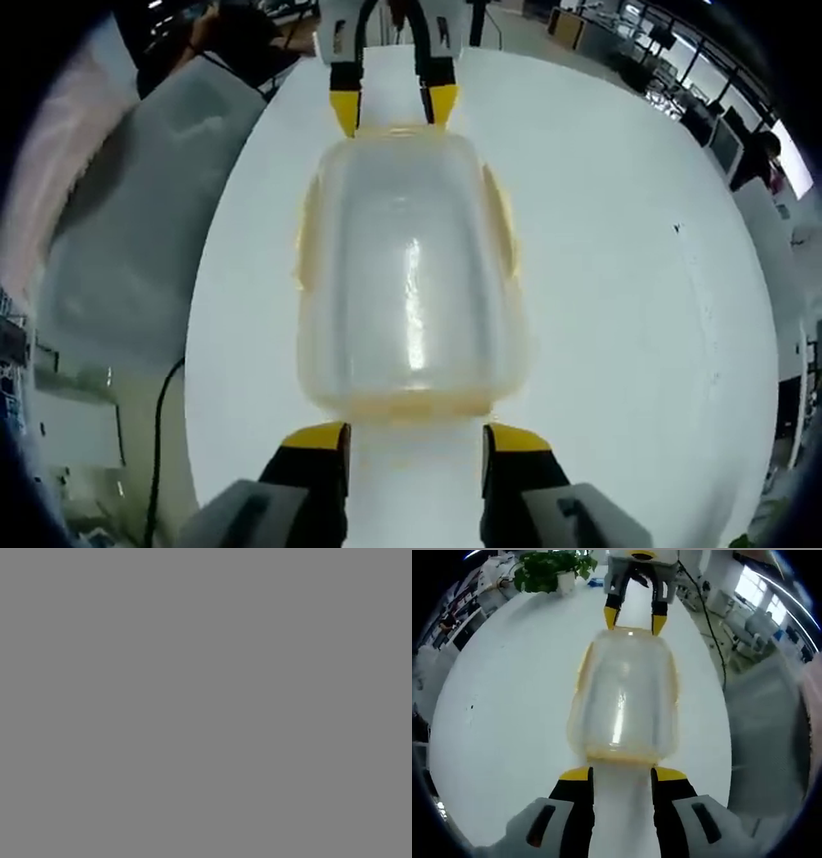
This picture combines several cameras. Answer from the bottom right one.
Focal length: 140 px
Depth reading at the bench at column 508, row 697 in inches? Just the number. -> 7.9
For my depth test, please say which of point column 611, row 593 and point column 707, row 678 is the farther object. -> point column 707, row 678
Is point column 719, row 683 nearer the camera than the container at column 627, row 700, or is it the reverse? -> container at column 627, row 700
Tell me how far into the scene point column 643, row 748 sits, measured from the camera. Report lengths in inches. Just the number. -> 6.8
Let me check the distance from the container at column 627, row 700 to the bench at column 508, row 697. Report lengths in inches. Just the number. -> 9.2
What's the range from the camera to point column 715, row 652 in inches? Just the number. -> 58.7
